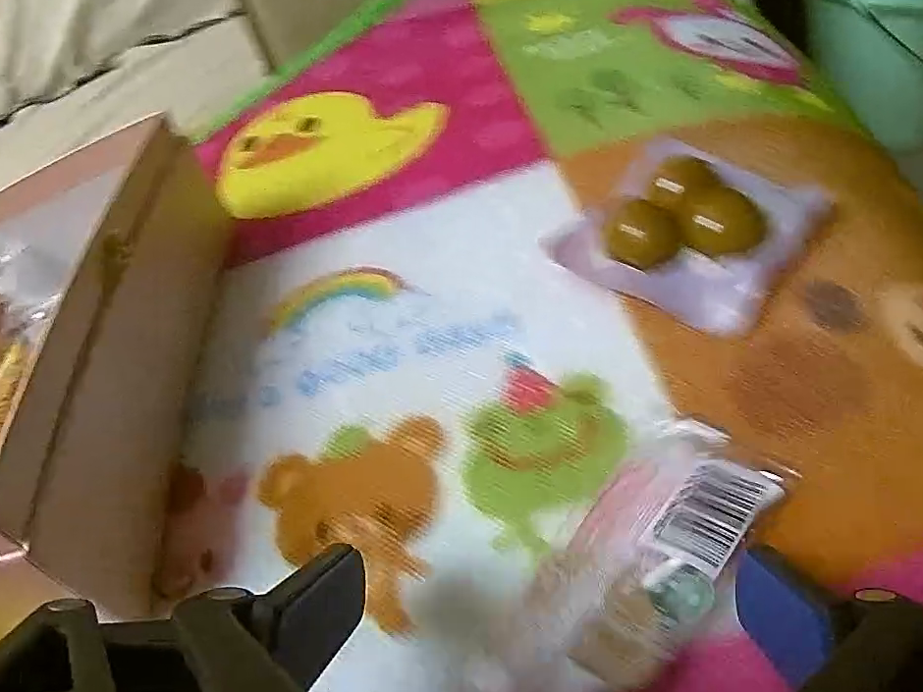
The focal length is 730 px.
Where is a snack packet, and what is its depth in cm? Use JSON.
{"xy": [695, 236], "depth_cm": 22.0}
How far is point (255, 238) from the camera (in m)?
0.30
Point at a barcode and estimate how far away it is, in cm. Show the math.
Position in the image: (712, 510)
Opposite edges: (680, 487), (745, 536)
Apparent size = √((745 - 680)² + (536 - 487)²) = 81 px
Real size ≈ 2.0 cm
Distance from the camera = focal length · real size / apparent size = 730 · 2.0 / 81 = 18.0 cm
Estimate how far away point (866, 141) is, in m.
0.29
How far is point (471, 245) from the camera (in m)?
0.26
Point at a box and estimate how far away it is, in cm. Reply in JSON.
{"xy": [129, 214], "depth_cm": 22.1}
